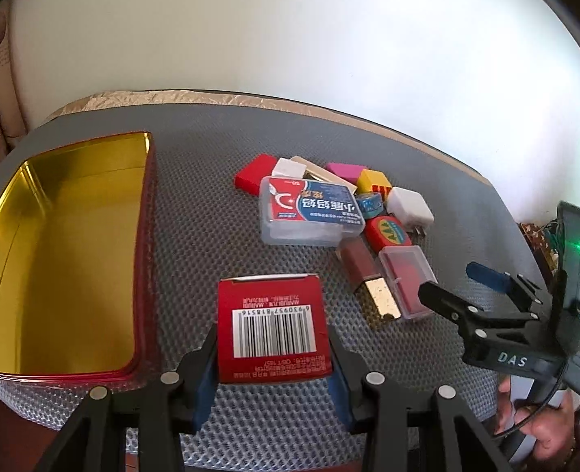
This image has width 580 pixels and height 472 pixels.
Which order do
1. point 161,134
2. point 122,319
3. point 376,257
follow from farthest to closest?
point 161,134 > point 376,257 > point 122,319

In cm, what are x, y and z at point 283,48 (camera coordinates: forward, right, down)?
(40.6, -0.5, -38.5)

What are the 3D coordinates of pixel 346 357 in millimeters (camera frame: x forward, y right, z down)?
(86, 22, 46)

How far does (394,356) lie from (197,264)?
184mm

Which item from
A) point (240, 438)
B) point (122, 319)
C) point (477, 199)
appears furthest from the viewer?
point (477, 199)

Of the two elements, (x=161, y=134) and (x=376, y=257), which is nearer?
(x=376, y=257)

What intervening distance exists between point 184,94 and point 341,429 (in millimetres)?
581

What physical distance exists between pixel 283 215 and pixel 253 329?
0.412ft

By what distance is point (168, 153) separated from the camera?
0.947 feet

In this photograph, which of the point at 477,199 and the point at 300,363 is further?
the point at 477,199

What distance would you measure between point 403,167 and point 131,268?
0.43m

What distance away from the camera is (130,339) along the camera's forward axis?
0.14 meters

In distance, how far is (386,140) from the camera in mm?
462

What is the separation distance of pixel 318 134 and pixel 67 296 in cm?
40.8

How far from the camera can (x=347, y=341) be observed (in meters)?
0.18

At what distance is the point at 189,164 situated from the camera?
28.1 centimetres

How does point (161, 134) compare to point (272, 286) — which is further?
point (161, 134)

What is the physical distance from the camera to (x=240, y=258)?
21.3cm

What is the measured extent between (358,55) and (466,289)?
46.6 centimetres

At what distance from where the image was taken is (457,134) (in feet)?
1.69

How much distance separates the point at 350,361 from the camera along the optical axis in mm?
83

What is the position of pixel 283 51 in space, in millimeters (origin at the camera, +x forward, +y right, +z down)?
(410, -6, -381)

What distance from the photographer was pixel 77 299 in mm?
147
